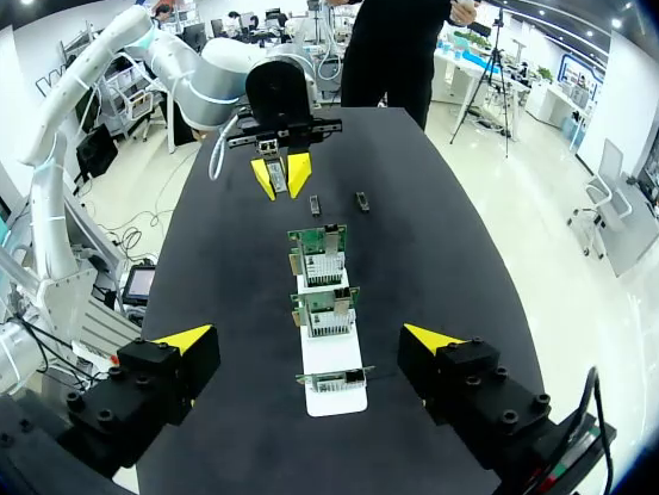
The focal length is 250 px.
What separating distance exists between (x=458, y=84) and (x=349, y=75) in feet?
9.177

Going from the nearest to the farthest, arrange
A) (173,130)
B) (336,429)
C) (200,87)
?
(336,429) < (200,87) < (173,130)

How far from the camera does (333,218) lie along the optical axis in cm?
47.8

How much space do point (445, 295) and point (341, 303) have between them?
228 mm

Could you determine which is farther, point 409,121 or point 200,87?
point 409,121

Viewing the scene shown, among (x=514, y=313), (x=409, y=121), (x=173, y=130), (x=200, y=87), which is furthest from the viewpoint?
(x=173, y=130)

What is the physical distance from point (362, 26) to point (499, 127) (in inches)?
103.52

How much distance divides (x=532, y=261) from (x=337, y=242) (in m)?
1.718

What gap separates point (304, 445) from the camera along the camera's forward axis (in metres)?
0.255

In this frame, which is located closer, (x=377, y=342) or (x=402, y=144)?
(x=377, y=342)

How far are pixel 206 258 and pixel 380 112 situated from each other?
0.688 m

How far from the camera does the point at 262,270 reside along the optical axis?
0.413 metres

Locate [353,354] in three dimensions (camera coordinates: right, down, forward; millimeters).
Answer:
(34, 150, 330)

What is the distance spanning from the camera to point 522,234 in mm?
1441

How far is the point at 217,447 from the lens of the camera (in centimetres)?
24.1

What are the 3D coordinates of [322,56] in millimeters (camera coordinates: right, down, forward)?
(-44, -1886, 1973)

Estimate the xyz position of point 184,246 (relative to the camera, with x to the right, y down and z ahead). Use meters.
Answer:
(-0.287, -0.001, 0.441)

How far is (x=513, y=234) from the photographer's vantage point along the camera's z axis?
1442 mm

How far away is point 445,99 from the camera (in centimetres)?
269.1

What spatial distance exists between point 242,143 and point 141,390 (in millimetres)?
280

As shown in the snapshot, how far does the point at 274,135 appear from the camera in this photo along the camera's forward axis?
0.848 ft

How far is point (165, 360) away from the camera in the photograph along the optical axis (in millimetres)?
59

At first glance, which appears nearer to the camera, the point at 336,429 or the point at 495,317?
the point at 336,429
